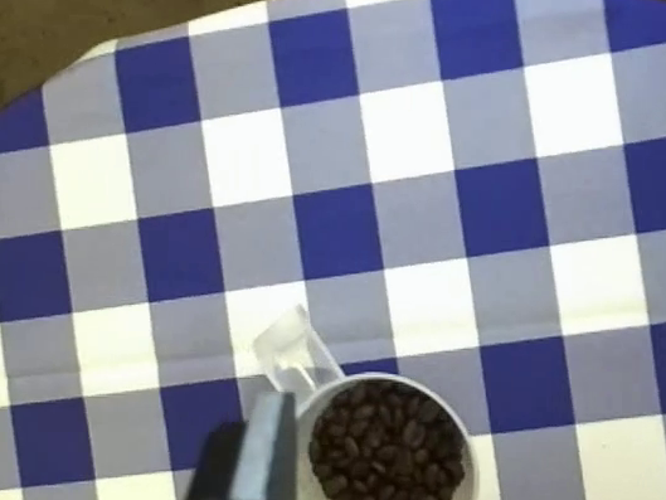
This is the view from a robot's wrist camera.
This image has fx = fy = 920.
Where along the depth axis is the spot at pixel (229,417), counting from the camera?
A. 81.3 centimetres
B. 46.3 centimetres
C. 26.3 centimetres
Answer: B
Report the depth value at the spot at pixel (305,212).
A. 167.9 centimetres
B. 46.4 centimetres
C. 319.4 centimetres
D. 88.3 centimetres
Answer: B
How far away from the viewer does the spot at pixel (554,296) sit?
A. 17.6 centimetres
B. 44.1 centimetres
C. 11.1 centimetres
D. 27.9 centimetres
Answer: B
Is the spot at pixel (368,484) further back in the scene than the spot at pixel (272,29)?
A. No
B. Yes
Answer: A
Please compute the straight-line distance between the spot at pixel (272,29) and the spot at pixel (412,282).
A. 29.5 centimetres
B. 14.5 centimetres
Answer: B
